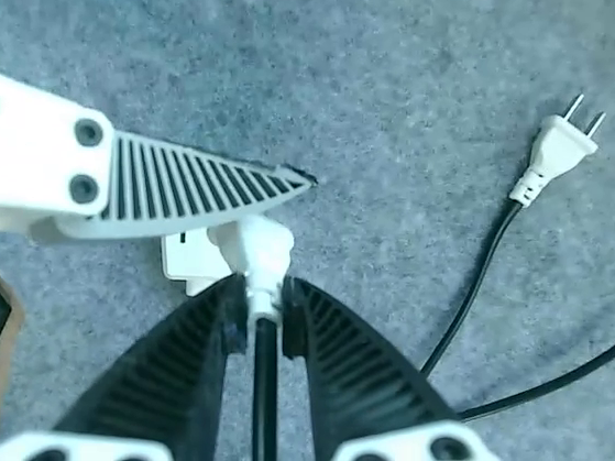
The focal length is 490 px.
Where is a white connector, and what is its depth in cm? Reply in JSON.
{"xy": [559, 147], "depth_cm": 21.1}
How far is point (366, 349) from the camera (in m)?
0.098
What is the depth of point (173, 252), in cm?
19.2
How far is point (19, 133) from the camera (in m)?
0.095
